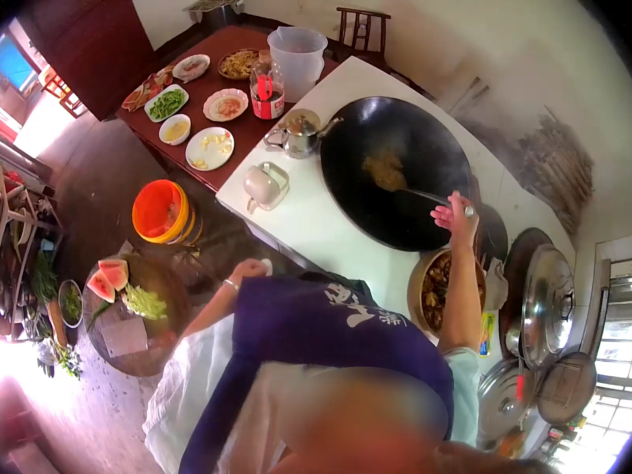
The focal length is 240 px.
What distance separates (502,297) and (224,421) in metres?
0.915

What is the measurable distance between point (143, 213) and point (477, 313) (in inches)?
52.55

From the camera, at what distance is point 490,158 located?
82.0cm

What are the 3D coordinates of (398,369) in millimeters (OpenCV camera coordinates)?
(85, 131, 208)

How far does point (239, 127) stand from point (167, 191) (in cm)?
56.8

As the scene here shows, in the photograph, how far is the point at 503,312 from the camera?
654 millimetres

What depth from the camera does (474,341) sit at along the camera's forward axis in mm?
342

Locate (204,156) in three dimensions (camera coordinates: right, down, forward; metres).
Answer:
(-0.378, -0.281, 0.738)

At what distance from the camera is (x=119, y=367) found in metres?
0.485

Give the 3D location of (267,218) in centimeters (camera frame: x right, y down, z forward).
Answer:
(-13.0, -5.1, 64.1)

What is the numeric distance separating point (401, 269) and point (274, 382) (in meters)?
0.536

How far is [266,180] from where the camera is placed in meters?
0.523

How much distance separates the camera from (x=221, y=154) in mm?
745

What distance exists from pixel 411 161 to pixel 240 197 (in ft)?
1.875

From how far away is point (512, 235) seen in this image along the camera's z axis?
2.514ft

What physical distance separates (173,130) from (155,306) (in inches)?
23.74

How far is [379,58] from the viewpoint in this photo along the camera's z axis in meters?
1.541

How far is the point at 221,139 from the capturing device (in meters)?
0.746

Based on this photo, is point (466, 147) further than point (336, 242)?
Yes
